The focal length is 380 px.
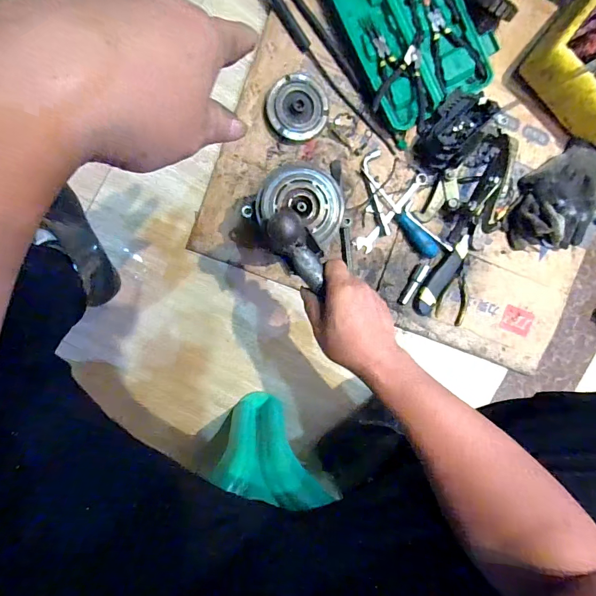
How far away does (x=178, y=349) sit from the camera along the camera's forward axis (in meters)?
0.660

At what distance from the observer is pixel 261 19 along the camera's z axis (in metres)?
0.654

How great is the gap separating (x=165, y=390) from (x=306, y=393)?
9.80 inches

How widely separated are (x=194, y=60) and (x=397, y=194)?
0.558 meters

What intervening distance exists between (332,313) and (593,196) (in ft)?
2.044

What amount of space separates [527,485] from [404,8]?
2.337 feet

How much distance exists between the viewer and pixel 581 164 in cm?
69.1

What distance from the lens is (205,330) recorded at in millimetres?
664

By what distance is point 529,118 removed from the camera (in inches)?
27.16

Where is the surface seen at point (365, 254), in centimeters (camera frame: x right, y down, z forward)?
(12.0, -7.7, 67.2)

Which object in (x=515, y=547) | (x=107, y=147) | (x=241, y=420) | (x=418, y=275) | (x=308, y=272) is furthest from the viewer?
(x=418, y=275)

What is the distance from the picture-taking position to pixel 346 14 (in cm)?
63.0

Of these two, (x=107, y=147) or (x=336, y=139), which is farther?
(x=336, y=139)

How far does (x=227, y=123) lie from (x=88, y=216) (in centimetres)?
50.5

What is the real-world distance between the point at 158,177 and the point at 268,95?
22.6cm

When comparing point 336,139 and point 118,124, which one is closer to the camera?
point 118,124

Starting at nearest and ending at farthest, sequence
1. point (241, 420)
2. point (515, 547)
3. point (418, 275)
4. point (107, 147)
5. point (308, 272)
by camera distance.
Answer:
point (107, 147), point (515, 547), point (308, 272), point (241, 420), point (418, 275)

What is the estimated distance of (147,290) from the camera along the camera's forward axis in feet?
2.106

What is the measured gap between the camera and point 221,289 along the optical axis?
65.8 centimetres

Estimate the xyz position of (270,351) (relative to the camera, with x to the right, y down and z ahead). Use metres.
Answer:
(-0.049, 0.097, 0.681)

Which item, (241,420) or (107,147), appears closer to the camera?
(107,147)

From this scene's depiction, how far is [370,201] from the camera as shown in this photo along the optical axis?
66.2cm

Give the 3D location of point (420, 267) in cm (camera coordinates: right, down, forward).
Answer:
(22.0, -5.4, 67.9)
